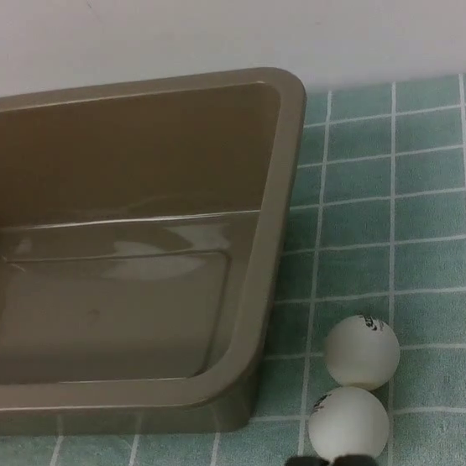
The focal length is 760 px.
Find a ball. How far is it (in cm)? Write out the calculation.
Position in the image: (348, 424)
Edges: (306, 425), (389, 419)
Size in pixels = sqrt((389 - 306)**2 + (425 - 419)**2) = 83 px
True size ~ 4.1 cm
Distance from the camera = focal length * true size / size in pixels = 760 * 4.1 / 83 = 37.5 cm
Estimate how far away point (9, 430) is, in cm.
44.7
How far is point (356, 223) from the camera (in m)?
0.490
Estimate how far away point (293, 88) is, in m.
0.441
